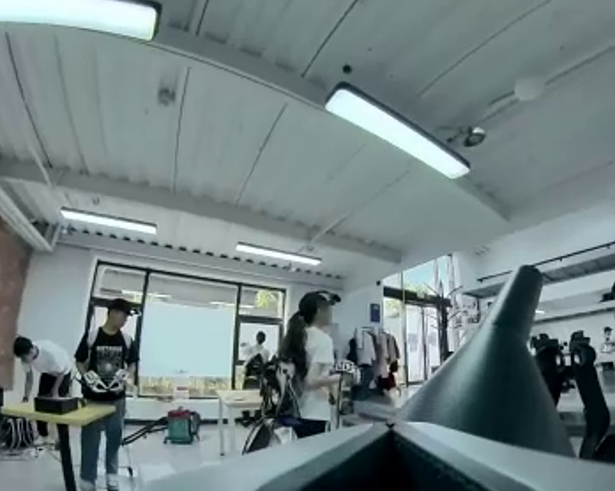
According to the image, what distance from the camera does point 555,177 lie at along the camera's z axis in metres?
1.84

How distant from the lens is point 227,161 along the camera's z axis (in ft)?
7.83

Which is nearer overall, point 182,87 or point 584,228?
point 182,87

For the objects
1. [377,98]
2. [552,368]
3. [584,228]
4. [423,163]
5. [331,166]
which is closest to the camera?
[552,368]

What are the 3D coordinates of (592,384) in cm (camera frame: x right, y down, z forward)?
(160.6, 77.0, 83.4)

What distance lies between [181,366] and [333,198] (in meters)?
3.41

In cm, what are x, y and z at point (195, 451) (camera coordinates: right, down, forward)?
(-135.0, 214.0, 240.4)

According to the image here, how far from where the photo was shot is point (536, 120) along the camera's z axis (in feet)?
4.66

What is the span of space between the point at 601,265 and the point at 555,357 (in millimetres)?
1120

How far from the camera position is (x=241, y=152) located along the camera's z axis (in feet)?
7.47

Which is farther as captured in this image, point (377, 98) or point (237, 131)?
point (237, 131)

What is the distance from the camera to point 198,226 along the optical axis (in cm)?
358.8

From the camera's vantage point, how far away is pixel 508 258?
560.7 cm

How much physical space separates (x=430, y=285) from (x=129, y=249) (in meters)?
5.33

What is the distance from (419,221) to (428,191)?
0.63 metres

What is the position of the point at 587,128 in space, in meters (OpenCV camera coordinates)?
(2.023, -1.026, 1.279)

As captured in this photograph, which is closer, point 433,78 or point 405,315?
point 433,78

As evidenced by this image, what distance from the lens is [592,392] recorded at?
81.6 centimetres

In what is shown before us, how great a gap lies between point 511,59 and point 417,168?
1.14m

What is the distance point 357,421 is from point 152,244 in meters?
4.18

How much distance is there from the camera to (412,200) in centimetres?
263.5

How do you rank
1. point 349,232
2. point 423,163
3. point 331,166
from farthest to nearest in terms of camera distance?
point 349,232 → point 331,166 → point 423,163

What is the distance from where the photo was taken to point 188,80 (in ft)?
5.39
